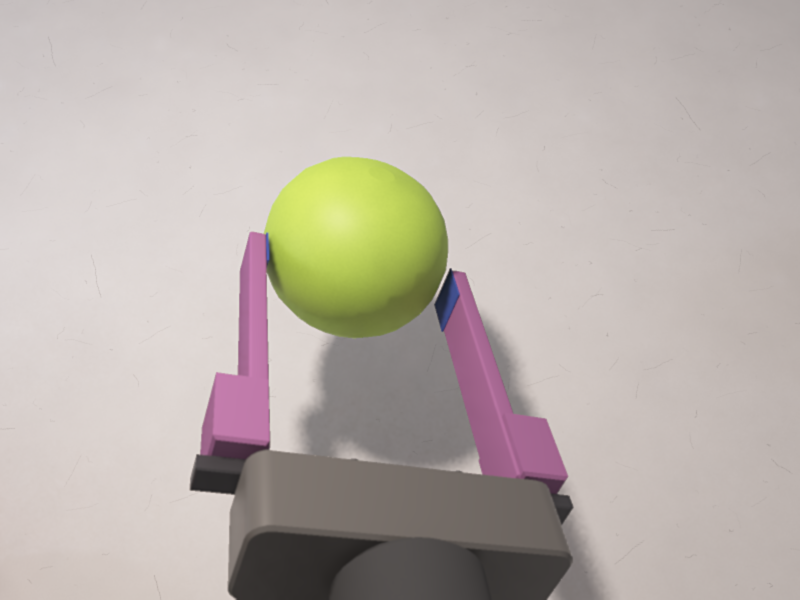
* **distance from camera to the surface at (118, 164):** 53.9 centimeters
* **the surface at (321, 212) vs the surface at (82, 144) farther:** the surface at (82, 144)
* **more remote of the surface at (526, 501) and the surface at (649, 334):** the surface at (649, 334)
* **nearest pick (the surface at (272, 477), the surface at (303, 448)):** the surface at (272, 477)
